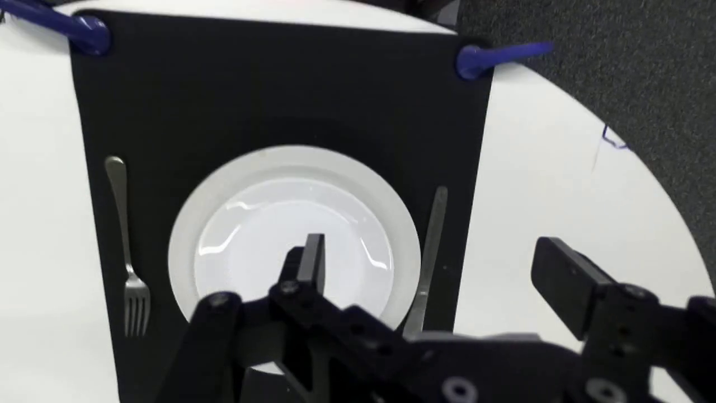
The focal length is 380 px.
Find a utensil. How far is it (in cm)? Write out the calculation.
Position in the image: (137, 298)
Opposite edges: (119, 157), (140, 336)
Size in the image = √((140 - 119)² + (336 - 157)²) = 180 px
Physical size ≈ 19.2 cm
Distance from the camera = focal length × physical size / size in the image = 380 × 19.2 / 180 = 40.5 cm
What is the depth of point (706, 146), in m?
1.198
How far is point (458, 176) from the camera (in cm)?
38.3
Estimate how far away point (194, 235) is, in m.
0.359
